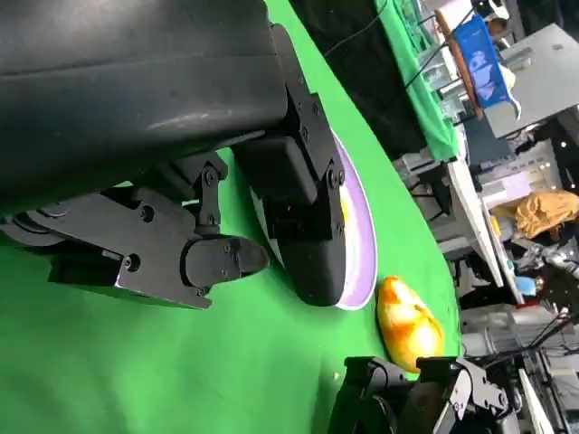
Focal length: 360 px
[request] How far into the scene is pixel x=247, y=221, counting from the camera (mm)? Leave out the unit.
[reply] 251
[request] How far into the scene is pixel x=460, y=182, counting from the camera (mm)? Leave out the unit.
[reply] 1172
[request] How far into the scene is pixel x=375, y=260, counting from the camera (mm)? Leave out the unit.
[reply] 350
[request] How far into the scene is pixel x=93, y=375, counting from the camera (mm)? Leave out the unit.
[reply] 139
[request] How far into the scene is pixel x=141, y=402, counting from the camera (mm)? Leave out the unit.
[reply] 151
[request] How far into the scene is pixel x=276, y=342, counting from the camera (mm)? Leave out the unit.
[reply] 236
